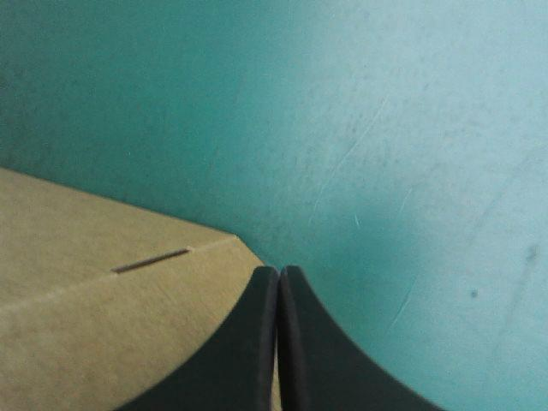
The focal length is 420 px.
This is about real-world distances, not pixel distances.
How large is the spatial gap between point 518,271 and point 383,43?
151 millimetres

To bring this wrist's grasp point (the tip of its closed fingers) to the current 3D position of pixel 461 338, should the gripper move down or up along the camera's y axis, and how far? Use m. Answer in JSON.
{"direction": "down", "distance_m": 0.053}

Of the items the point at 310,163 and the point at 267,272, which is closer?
the point at 267,272

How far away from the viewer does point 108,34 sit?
304mm

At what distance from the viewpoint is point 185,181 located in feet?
0.931

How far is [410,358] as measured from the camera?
24.3cm

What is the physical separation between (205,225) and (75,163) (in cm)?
10.8

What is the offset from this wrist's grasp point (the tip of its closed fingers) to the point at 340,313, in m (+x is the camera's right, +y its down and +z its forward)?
(0.039, 0.045, 0.132)

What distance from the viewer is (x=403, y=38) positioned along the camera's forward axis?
25.6 centimetres

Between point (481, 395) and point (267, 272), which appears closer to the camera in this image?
point (267, 272)

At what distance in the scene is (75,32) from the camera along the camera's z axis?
0.310 meters

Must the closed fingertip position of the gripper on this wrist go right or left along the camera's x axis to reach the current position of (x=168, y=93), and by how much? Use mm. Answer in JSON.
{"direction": "left", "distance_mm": 73}

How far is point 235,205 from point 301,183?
4.6 centimetres

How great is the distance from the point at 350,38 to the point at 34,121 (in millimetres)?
233

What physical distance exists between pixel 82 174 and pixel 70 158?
0.015m

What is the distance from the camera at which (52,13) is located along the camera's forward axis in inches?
12.41

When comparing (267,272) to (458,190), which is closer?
(267,272)

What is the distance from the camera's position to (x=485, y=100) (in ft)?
0.794

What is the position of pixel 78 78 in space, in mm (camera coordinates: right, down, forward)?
(-141, -78, 308)

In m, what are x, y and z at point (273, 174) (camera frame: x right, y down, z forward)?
(0.000, -0.007, 0.270)

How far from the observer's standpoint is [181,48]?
0.957 ft

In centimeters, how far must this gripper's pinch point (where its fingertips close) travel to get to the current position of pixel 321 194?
14.4

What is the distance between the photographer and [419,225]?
246 mm

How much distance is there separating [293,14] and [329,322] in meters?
0.233

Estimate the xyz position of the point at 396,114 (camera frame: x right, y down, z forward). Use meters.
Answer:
(0.074, -0.043, 0.253)
